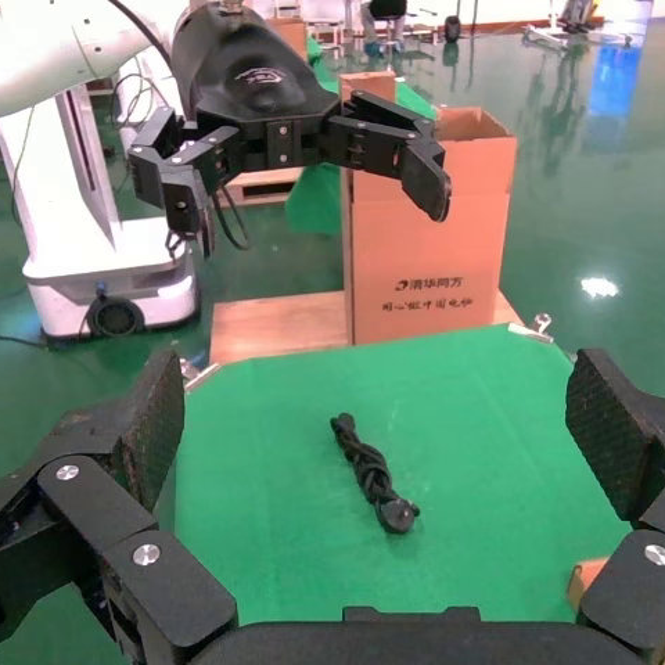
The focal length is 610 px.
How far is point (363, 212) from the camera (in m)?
1.48
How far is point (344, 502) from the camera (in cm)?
70.7
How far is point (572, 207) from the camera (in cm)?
311.8
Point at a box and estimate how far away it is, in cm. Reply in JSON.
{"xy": [420, 262], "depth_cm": 157.5}
